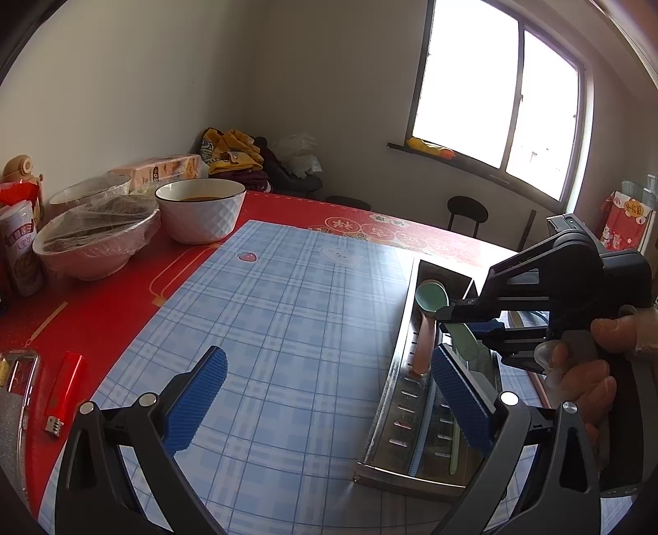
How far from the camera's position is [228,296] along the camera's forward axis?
10.05 inches

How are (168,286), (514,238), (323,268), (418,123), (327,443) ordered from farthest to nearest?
(514,238)
(418,123)
(323,268)
(168,286)
(327,443)

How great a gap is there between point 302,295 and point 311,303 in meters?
0.016

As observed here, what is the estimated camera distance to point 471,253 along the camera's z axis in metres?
0.514

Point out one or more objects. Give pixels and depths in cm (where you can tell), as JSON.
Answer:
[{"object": "plaid mat", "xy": [288, 321], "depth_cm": 24.1}, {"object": "steel tray", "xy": [395, 395]}]

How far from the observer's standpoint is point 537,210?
3.898 feet

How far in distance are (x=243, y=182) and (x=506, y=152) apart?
1.546 m

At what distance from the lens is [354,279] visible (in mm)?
327

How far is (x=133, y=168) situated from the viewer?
1.356ft

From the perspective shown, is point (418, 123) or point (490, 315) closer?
point (490, 315)

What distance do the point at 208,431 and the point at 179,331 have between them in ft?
0.337

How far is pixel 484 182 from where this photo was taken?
3.852 feet

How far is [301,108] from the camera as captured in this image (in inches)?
42.87

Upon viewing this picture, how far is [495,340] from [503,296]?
50 mm

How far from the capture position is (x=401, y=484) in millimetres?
90

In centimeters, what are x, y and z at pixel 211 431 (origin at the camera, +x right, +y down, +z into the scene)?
(-7.6, 10.4, 13.1)

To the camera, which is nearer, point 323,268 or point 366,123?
point 323,268

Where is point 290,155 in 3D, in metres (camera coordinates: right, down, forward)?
(-0.161, -0.515, 1.014)
